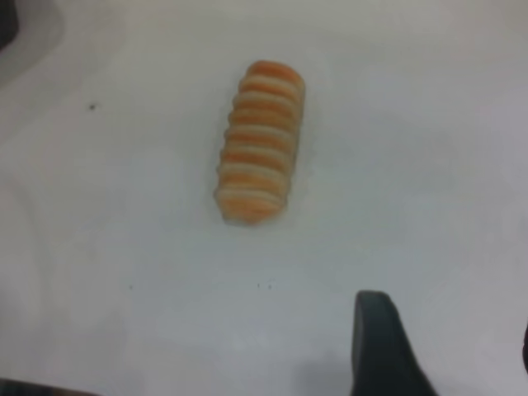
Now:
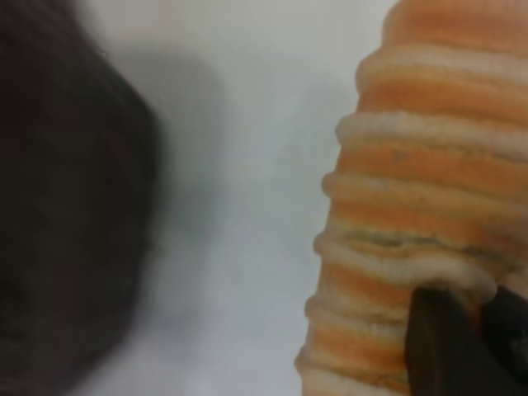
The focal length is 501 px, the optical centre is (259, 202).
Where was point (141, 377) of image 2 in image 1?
[86, 189]
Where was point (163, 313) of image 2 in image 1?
[102, 153]
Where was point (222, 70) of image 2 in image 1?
[143, 25]
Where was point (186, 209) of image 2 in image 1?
[118, 96]
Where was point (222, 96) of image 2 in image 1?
[142, 38]
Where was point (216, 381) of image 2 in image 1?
[137, 185]
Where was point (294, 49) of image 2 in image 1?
[185, 19]
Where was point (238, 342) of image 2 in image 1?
[150, 164]
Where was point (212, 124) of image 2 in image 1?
[136, 52]
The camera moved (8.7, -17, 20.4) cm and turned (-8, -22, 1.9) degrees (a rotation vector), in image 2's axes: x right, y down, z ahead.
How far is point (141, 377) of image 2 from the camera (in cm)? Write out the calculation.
Match in image 1: (86, 189)
Lens distortion: small
Corrected for the turn = (86, 189) rotated by (8, 22, -1.9) degrees = (283, 122)
Shift in y = 122 - 377 = -255 px
Pixels from centre = 122 - 202 = -80 px
Depth = (focal length * move down - pixels from centre * move ahead) / shift = (501 * (-17) - (-80) * 20.4) / (-255) = (-8517 - (-1632)) / (-255) = -6885 / (-255) = 27.0 cm
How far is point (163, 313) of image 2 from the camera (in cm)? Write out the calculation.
Match in image 1: (102, 153)
Lens distortion: small
Corrected for the turn = (102, 153) rotated by (8, 22, -1.9) degrees = (296, 86)
Shift in y = 86 - 313 = -227 px
Pixels from centre = 86 - 202 = -116 px
Depth = (focal length * move down - pixels from centre * move ahead) / shift = (501 * (-17) - (-116) * 20.4) / (-227) = (-8517 - (-2366.4)) / (-227) = -6150.6 / (-227) = 27.1 cm
